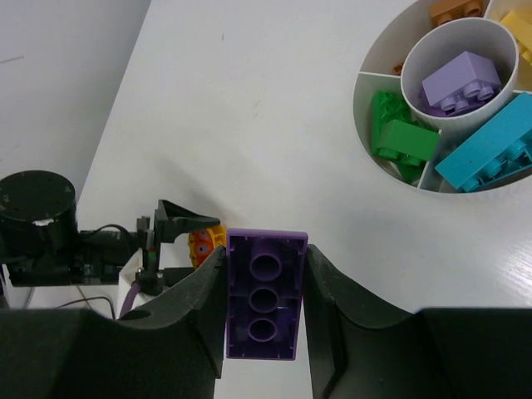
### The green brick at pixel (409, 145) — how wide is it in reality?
3.7 centimetres.

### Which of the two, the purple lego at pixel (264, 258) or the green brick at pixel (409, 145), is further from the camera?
The green brick.

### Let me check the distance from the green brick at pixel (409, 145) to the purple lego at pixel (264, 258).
13.8 centimetres.

